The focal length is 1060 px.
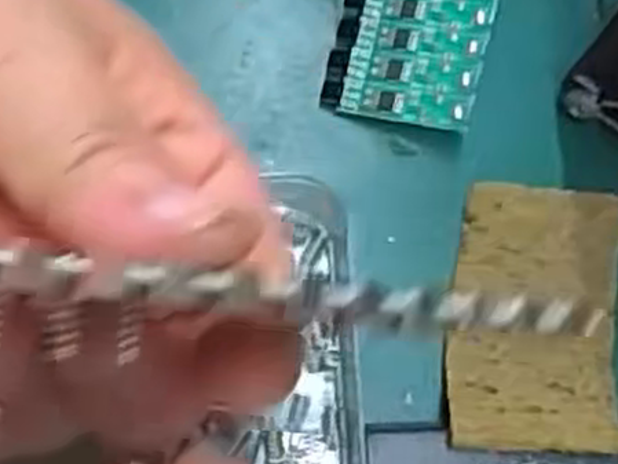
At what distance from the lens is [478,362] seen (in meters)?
0.241

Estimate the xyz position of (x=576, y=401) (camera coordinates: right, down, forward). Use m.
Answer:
(0.058, 0.037, 0.235)

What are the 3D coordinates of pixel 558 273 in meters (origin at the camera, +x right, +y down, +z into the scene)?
(0.058, 0.009, 0.249)

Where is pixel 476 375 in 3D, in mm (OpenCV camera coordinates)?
(37, 32, 239)

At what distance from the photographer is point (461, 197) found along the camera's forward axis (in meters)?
0.251

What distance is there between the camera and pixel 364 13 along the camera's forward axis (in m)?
0.257

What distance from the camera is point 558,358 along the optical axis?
0.791 ft

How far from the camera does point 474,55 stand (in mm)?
249

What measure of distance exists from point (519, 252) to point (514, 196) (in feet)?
0.044

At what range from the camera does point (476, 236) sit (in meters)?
0.251

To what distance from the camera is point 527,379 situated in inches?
9.36

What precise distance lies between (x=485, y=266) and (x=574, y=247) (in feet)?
0.070

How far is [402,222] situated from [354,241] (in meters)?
0.012

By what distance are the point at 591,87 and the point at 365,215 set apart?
0.061 metres

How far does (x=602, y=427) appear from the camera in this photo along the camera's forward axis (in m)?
0.230

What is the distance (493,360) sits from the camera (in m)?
0.241

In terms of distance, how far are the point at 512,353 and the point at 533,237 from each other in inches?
1.10
